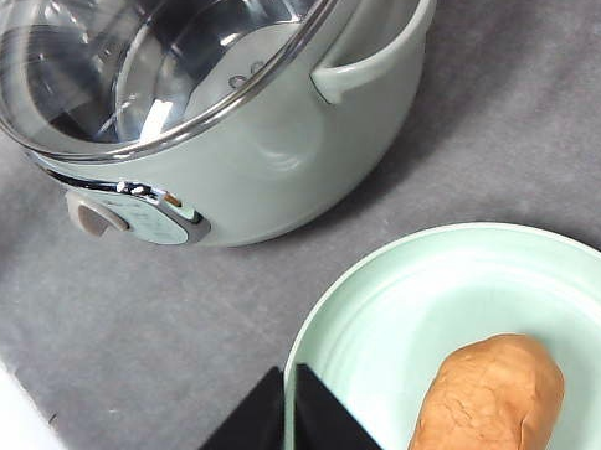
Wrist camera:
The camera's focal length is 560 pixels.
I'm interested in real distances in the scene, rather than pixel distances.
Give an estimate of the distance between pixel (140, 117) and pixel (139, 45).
2.3 inches
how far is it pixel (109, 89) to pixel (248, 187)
7.0 inches
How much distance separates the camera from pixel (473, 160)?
13.5 inches
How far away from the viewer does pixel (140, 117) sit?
16.1 inches
